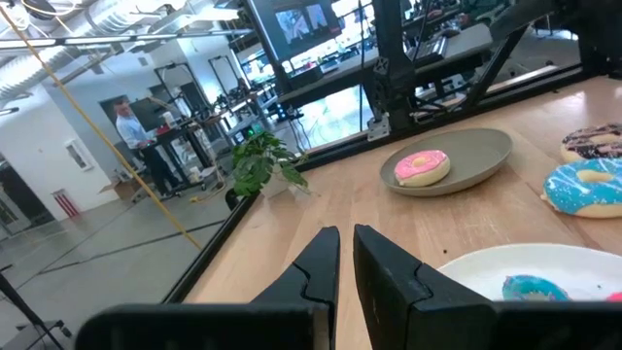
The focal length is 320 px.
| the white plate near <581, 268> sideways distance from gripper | 20 centimetres right |
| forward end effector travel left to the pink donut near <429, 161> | 35 centimetres |
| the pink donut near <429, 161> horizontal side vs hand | right |
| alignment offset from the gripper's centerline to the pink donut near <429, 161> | 16 centimetres right, then 8 centimetres down |
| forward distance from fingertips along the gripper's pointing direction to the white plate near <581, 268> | 11 centimetres |
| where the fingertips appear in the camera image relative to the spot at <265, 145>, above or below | below |
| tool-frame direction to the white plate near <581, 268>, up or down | down |
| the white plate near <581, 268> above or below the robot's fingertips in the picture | below |
